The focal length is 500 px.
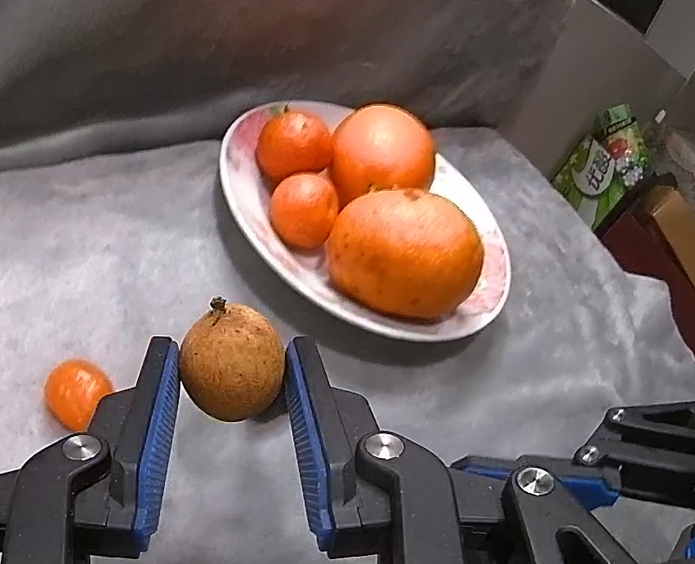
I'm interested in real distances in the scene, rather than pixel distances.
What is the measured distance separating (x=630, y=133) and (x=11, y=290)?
83.7 centimetres

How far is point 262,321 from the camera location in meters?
0.120

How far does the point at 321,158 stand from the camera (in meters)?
0.253

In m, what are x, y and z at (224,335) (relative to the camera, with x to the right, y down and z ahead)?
(-0.028, 0.013, 0.111)

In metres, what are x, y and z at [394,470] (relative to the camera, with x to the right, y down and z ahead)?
(0.009, 0.031, 0.079)

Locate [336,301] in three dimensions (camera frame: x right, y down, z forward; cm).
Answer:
(-0.4, 0.8, 21.5)

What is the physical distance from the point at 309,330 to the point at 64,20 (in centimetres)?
18.3

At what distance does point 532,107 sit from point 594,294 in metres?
0.294

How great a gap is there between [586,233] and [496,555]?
1.378 ft

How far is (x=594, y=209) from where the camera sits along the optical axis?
76.3 centimetres

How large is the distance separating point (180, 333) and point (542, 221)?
12.91 inches

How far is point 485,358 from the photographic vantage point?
27.1cm

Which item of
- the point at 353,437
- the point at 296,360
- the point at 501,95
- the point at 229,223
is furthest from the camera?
the point at 501,95

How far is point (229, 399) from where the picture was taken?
111 millimetres

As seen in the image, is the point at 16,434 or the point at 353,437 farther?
the point at 16,434

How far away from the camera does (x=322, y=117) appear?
31.1 cm

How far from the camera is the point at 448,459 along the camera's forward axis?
0.218 metres

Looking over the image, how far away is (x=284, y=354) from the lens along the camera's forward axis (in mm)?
121

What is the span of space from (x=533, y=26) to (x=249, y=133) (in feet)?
1.033

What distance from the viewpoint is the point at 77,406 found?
14.5 cm

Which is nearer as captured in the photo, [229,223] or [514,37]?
[229,223]

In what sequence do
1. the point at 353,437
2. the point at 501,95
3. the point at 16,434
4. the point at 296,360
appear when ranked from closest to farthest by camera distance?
1. the point at 353,437
2. the point at 296,360
3. the point at 16,434
4. the point at 501,95

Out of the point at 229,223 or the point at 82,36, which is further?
the point at 229,223
